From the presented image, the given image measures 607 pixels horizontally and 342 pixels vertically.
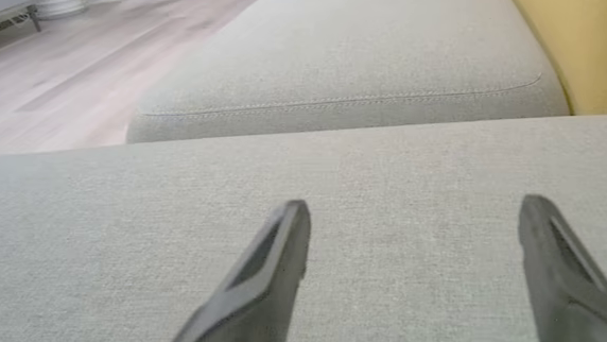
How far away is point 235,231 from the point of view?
0.317 meters

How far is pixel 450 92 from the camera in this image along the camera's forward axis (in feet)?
1.899

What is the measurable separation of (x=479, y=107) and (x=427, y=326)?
0.399 meters

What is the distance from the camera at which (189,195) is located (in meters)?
0.369

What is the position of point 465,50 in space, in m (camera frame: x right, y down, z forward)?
(0.200, -0.151, 0.630)

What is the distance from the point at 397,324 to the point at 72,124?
1654 mm

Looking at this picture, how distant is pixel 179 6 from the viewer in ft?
10.518

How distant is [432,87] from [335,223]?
0.337 meters

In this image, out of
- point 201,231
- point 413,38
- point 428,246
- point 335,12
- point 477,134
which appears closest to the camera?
point 428,246

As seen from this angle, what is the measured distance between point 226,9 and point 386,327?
9.595ft

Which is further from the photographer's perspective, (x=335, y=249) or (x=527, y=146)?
(x=527, y=146)

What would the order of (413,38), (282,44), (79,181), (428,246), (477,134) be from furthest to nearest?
(282,44)
(413,38)
(79,181)
(477,134)
(428,246)

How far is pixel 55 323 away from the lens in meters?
0.281

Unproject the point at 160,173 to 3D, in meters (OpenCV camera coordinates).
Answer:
(-0.103, 0.002, 0.415)

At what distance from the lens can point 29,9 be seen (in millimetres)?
3145

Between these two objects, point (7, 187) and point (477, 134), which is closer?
point (477, 134)

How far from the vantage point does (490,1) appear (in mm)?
844

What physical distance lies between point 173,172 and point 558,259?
1.178 feet

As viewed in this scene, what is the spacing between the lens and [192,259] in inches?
11.87

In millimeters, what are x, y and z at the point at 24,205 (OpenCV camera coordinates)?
(-195, 25, 413)

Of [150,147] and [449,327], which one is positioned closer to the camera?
[449,327]

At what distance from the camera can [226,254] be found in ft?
0.977

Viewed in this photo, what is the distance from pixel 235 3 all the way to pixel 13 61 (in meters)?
1.100
